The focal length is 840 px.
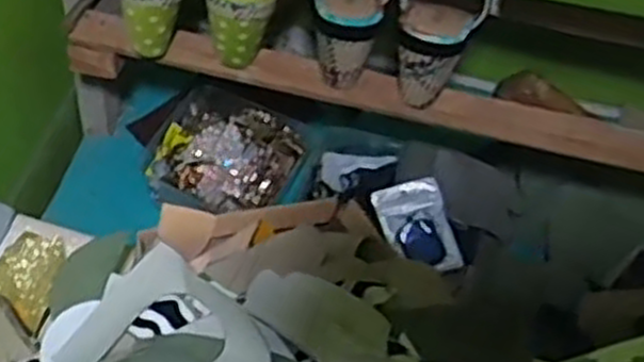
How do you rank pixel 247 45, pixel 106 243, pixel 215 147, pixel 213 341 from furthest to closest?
pixel 215 147 > pixel 247 45 > pixel 106 243 > pixel 213 341

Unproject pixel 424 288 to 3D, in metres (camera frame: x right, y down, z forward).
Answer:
(0.077, 0.081, 0.671)

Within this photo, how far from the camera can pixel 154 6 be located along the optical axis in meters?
0.72

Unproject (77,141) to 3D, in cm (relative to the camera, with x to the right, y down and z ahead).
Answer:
(-31.7, -5.1, 106.0)

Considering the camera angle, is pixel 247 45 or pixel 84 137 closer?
pixel 247 45

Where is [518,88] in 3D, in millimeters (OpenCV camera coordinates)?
(252, -121, 1143)

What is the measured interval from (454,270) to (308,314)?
0.31 meters

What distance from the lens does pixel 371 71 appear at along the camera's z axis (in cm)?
78.0

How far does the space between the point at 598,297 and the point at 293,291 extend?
18.15 inches

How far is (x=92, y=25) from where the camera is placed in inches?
31.86

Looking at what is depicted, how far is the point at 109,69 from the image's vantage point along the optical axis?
831mm

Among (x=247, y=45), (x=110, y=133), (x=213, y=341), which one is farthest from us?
(x=110, y=133)

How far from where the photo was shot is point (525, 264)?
0.99 metres

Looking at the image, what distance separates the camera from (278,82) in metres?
0.80

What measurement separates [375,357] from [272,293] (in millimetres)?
86

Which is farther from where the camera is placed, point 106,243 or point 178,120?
point 178,120

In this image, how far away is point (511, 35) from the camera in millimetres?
1071

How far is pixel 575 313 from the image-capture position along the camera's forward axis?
0.96 m

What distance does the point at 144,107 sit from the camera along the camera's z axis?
3.549 feet

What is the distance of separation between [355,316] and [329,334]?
0.03m

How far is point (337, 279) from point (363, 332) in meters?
0.06

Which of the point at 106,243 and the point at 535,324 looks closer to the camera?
the point at 106,243

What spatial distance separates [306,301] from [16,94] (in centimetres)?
46.3
